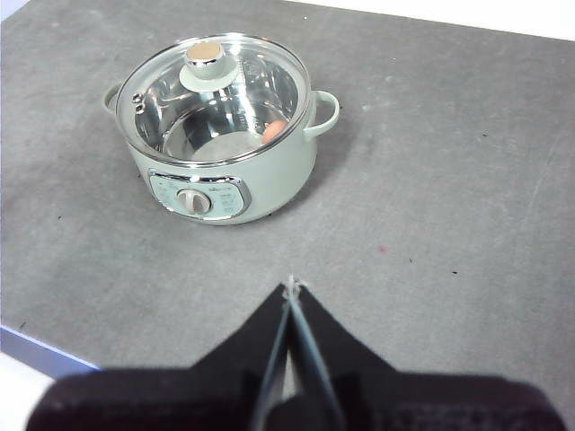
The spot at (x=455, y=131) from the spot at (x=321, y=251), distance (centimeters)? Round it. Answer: It comes to 29 centimeters.
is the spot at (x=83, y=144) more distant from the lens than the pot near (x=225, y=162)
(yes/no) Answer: Yes
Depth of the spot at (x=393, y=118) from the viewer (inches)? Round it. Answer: It's about 25 inches away.
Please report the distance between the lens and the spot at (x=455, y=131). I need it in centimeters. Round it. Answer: Maybe 62 centimeters.
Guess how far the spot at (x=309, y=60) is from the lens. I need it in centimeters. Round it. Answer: Roughly 74 centimeters from the viewpoint.
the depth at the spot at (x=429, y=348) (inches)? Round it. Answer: About 17 inches.
